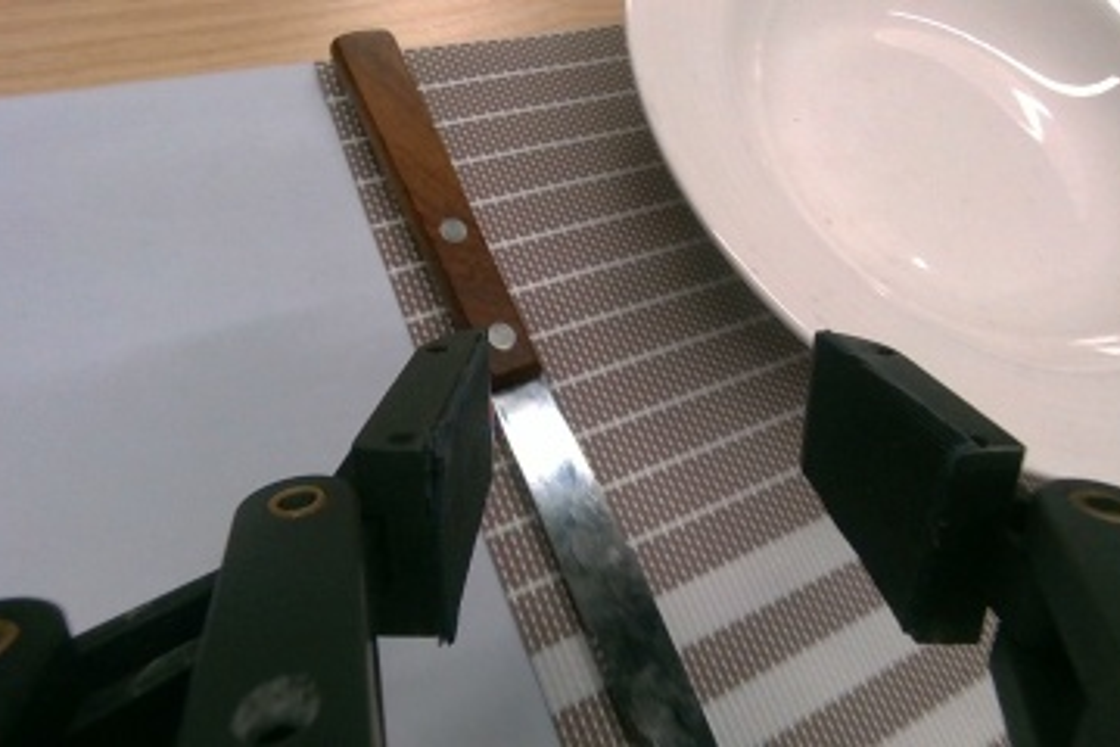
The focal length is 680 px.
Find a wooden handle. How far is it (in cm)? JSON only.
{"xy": [406, 141], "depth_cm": 16.3}
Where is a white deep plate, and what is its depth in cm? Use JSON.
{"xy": [953, 163], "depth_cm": 20.0}
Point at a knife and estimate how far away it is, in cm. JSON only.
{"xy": [648, 686], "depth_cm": 13.3}
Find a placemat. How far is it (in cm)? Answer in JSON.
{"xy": [676, 362], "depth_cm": 16.4}
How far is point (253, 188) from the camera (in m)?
0.158
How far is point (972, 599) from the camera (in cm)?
7.7
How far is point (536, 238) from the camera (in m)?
0.168
